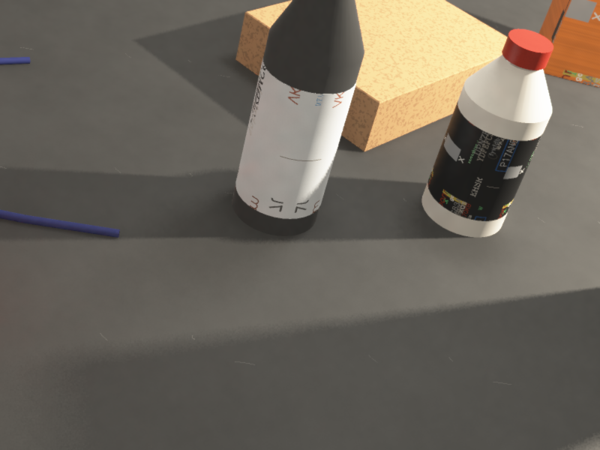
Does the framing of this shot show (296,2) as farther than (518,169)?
No

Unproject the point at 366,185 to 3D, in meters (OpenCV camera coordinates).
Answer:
(0.048, -0.029, 0.704)

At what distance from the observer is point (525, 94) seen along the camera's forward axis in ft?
2.04

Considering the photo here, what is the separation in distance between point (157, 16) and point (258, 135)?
281 millimetres

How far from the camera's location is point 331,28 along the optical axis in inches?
21.79

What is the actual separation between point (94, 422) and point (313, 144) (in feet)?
0.70

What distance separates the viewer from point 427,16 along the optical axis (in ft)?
2.78

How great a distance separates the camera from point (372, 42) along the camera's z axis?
2.572 feet

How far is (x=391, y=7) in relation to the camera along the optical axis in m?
0.84

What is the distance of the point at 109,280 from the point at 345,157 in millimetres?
230

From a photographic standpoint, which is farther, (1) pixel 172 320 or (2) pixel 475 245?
(2) pixel 475 245

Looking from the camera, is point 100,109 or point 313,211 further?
point 100,109

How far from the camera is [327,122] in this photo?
58.7 cm

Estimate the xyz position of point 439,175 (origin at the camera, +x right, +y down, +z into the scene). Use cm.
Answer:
(9.7, -3.4, 67.5)

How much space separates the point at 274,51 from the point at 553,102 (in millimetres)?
389

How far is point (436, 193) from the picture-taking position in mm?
680

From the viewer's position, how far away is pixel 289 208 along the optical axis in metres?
0.62
